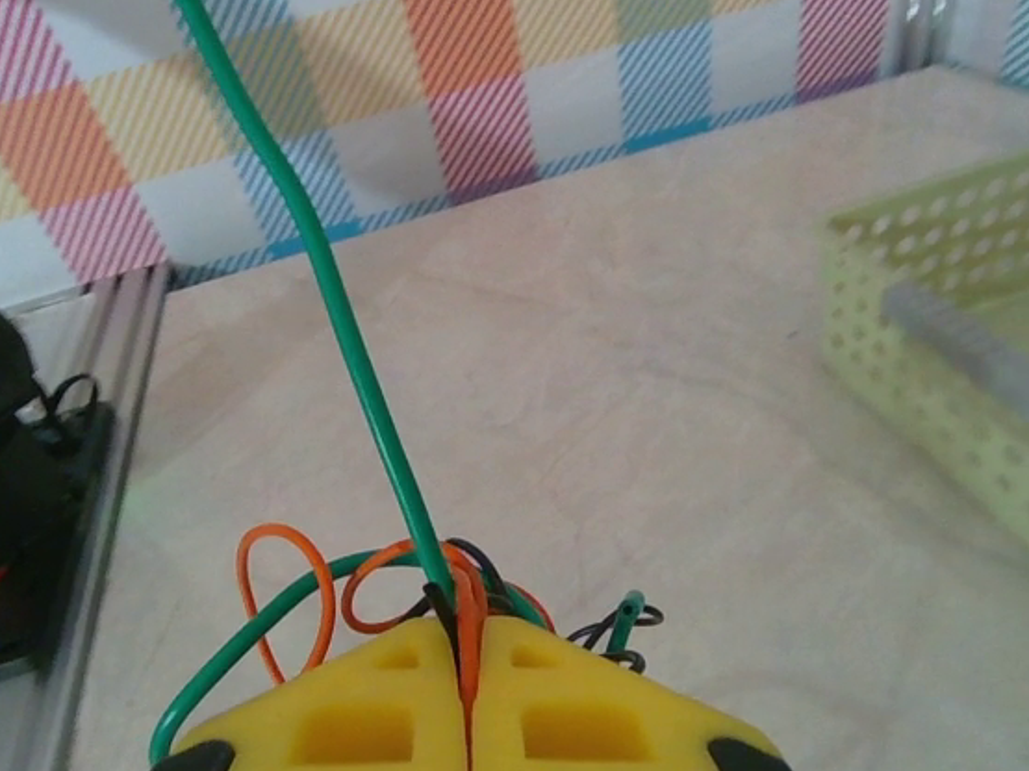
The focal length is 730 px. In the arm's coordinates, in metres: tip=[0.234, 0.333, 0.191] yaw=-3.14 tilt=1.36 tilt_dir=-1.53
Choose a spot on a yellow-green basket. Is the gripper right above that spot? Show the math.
Yellow-green basket: pixel (940, 330)
Spot straight below the gripper: below the image
Offset right in the image ~ 0.159 m
Offset up in the image ~ 0.169 m
Image right, in the arm's axes = (cos(yaw), sin(yaw)) = (cos(-3.14), sin(-3.14)) = (-1.000, -0.002)
Image up, in the arm's axes = (-sin(yaw), cos(yaw)) = (0.002, -1.000)
Move = offset right * image right + offset up * image up = 0.159 * (-1.000, -0.002) + 0.169 * (0.002, -1.000) = (-0.159, -0.169) m
Goal = tip + move = (0.234, 0.333) + (-0.159, -0.169) = (0.075, 0.164) m
Distance to move = sqrt((-0.159)**2 + (-0.169)**2) = 0.232 m
Lined up (within 0.02 m)? 0.232 >= 0.02, so no
